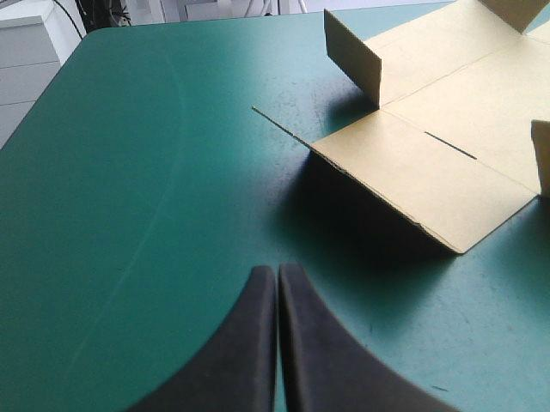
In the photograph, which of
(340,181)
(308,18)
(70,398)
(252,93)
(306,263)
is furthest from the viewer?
(308,18)

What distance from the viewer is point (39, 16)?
140.1 cm

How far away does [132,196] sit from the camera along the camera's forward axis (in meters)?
0.397

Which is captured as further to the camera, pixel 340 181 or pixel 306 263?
pixel 340 181

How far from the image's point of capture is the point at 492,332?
276 mm

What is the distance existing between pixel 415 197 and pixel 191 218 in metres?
0.196

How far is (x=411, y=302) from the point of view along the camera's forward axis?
0.296 meters

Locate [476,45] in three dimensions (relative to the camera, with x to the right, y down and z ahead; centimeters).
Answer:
(26.2, -17.9, 54.9)

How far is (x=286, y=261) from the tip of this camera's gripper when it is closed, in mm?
211

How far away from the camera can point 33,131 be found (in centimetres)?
49.3

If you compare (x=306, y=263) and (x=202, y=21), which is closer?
(x=306, y=263)

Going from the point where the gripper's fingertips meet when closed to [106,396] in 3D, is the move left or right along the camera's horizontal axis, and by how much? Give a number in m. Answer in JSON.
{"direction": "left", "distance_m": 0.103}

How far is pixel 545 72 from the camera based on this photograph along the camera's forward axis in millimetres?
510

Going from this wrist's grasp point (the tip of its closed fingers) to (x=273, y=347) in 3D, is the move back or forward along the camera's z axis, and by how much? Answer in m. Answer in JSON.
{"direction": "back", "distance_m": 0.023}

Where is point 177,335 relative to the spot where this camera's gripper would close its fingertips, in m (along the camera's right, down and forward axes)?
(-0.066, 0.071, 0.171)

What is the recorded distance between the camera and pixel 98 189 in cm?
40.9

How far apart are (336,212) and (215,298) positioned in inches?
4.95

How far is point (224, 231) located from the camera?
14.06 inches

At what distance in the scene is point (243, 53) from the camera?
23.90 inches

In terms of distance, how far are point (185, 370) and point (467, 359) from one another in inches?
9.80

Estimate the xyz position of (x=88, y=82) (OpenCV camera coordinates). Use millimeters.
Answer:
(-246, -137, 574)

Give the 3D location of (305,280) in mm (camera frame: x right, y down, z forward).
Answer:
(8, 23, 103)

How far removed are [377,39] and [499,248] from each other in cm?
32.8

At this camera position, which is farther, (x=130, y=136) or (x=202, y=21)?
(x=202, y=21)

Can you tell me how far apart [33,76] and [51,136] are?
124.1 cm

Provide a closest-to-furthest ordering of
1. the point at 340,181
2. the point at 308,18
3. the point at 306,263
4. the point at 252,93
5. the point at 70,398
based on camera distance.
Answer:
the point at 70,398 < the point at 306,263 < the point at 340,181 < the point at 252,93 < the point at 308,18

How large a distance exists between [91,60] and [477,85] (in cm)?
52.1
